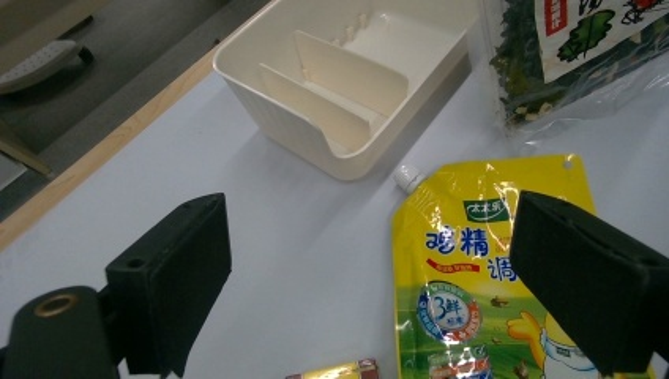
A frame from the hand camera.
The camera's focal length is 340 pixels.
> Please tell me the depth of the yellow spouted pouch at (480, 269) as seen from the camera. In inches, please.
9.5 in
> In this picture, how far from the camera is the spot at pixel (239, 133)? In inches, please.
13.9 in
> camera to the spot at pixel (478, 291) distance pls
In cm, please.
22.8 cm
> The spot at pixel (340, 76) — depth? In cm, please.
32.7 cm
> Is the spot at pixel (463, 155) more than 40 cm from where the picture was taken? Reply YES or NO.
NO
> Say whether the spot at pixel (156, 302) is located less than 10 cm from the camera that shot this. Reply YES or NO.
YES
